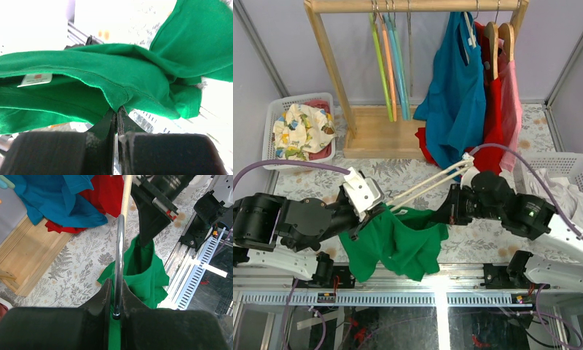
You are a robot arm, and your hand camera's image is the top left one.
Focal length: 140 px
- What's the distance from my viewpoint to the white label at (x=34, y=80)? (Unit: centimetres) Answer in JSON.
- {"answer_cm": 16.6}
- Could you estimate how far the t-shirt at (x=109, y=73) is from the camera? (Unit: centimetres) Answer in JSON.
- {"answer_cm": 14.8}
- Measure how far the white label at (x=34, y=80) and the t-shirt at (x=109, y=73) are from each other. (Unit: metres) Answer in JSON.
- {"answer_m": 0.091}
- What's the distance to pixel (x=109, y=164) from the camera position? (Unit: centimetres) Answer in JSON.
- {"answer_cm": 6.5}
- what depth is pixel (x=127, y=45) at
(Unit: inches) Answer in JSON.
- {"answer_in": 9.1}
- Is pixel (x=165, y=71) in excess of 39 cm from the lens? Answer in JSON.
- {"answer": false}
